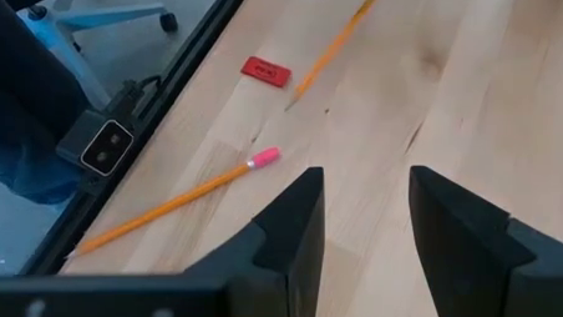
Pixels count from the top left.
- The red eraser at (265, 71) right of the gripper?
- No.
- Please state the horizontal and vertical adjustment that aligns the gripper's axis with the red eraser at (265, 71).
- Left by 8.0 centimetres, down by 4.6 centimetres.
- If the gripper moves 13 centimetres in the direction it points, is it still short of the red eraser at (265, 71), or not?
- Yes.
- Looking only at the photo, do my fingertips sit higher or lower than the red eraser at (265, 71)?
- Lower.
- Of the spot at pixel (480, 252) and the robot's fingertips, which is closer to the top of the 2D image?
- The robot's fingertips.
